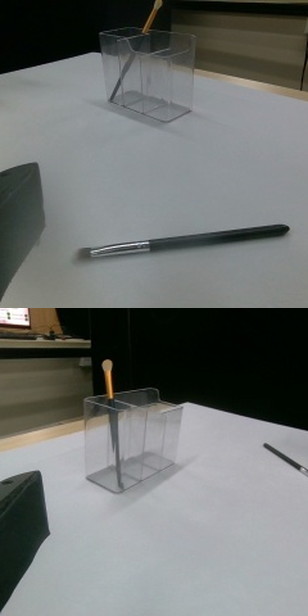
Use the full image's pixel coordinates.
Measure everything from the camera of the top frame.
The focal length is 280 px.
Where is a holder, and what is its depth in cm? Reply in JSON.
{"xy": [150, 72], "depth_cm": 33.9}
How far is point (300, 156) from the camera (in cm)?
29.0
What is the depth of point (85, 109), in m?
0.41
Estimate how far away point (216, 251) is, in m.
0.19
